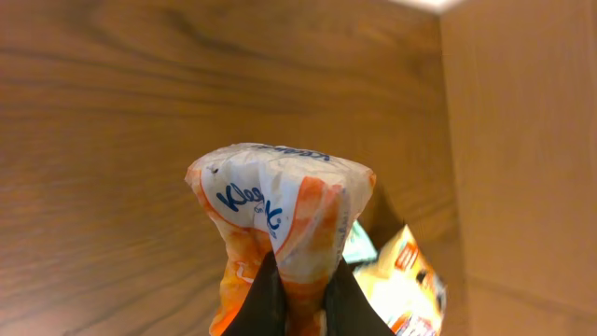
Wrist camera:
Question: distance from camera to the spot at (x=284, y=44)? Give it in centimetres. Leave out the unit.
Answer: 32.3

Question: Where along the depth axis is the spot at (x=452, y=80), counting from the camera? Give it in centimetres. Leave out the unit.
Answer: 45.1

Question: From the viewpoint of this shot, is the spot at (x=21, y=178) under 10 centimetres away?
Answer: No.

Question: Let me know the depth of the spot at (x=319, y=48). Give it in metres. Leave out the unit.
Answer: 0.345

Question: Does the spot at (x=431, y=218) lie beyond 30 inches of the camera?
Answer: No.

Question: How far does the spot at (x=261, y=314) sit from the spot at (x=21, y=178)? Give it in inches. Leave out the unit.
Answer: 9.5

